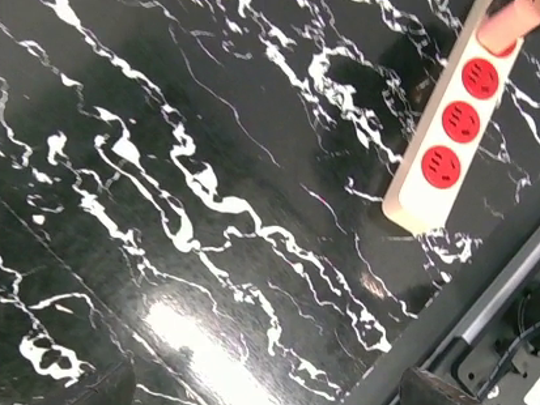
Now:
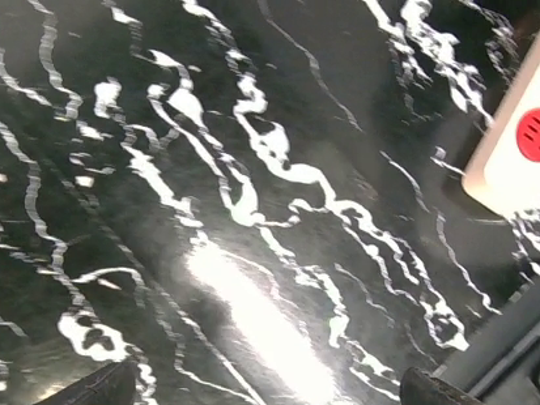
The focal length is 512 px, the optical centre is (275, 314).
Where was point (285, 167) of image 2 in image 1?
[217, 200]
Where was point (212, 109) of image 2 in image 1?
[150, 154]
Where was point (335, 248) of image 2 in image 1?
[266, 268]
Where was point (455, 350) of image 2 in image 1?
[381, 352]
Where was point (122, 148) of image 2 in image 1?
[73, 189]
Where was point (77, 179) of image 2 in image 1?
[33, 218]
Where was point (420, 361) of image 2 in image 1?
[350, 364]
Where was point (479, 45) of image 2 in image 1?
[376, 94]
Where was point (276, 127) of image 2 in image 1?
[206, 167]
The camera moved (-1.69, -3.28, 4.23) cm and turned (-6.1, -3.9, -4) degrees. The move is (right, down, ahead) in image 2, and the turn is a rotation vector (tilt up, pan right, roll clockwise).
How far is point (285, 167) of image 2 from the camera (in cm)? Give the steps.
Match in image 1: (217, 200)
Lens distortion: small
With the camera's turn undone = (217, 200) rotated by (6.1, 3.9, 4) degrees = (261, 139)
Disparity in y = 139 − 167 = -28 px
Pixels from centre = 139 − 314 = -175 px
Depth = (focal length × move down − pixels from centre × move ahead) / disparity = (512 × (-3.28) − (-175) × 4.23) / (-28) = (-1679.36 − (-740.25)) / (-28) = -939.11 / (-28) = 33.5 cm
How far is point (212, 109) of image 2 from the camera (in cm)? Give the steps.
Match in image 1: (150, 154)
Lens distortion: small
With the camera's turn undone = (150, 154) rotated by (6.1, 3.9, 4) degrees = (196, 87)
Disparity in y = 87 − 109 = -22 px
Pixels from centre = 87 − 314 = -227 px
Depth = (focal length × move down − pixels from centre × move ahead) / disparity = (512 × (-3.28) − (-227) × 4.23) / (-22) = (-1679.36 − (-960.21)) / (-22) = -719.15 / (-22) = 32.7 cm
